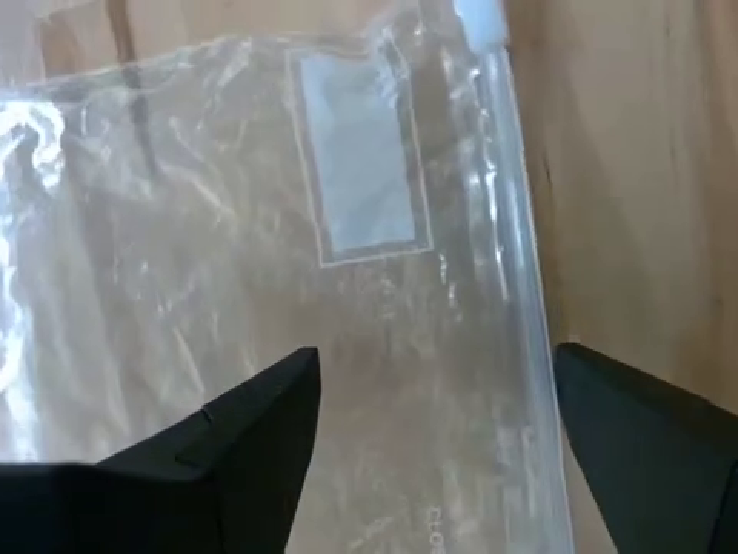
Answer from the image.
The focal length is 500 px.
How far is the point at (571, 259) located from the point at (231, 339) in mm?
approximately 94 mm
Distance between the point at (435, 43) and the point at (474, 117) please
(Unit: mm)
approximately 21 mm
Which has the larger distance to the camera, the point at (231, 339) or the point at (571, 259)?
the point at (231, 339)
Now find how far the point at (455, 254) is from the point at (460, 333). (Unit: mm)
approximately 20 mm
Can you tell how far the point at (460, 333) is from the camera in mm?
approximately 129 mm
